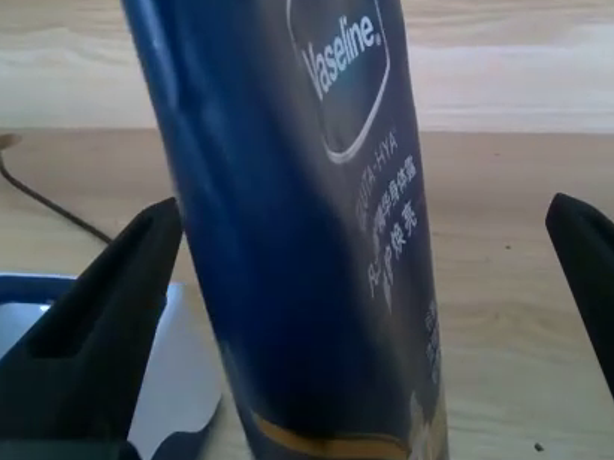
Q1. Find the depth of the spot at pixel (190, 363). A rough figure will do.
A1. 8 inches

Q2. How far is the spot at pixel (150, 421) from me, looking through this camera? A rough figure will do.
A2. 7 inches

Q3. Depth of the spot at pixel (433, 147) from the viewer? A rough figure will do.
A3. 14 inches

